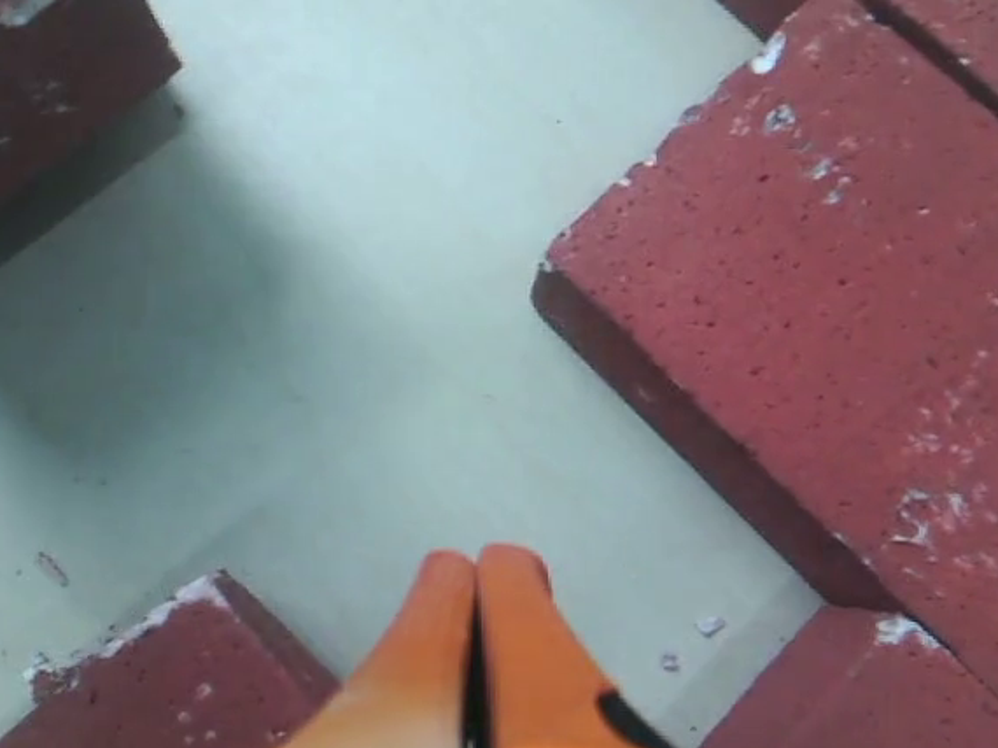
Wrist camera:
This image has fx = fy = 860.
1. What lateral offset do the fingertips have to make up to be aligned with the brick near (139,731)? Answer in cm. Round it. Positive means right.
-8
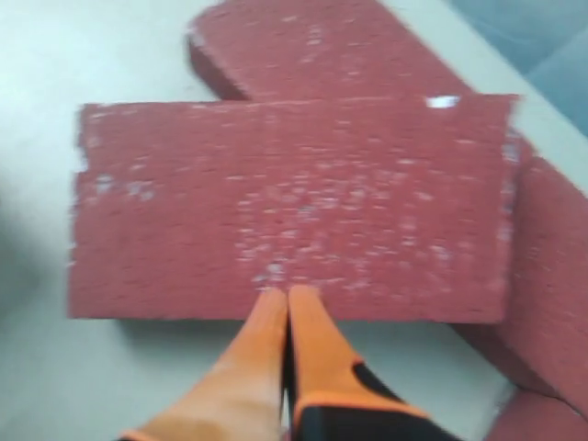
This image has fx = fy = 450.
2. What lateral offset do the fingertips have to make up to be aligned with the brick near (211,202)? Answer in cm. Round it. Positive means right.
-4
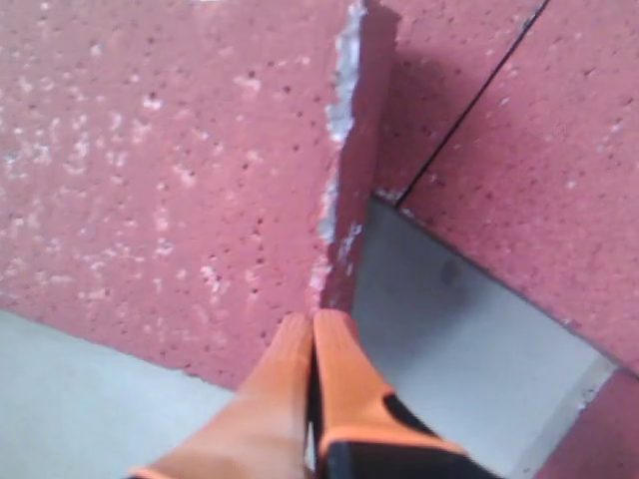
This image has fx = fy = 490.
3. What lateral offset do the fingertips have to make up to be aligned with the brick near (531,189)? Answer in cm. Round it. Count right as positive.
7
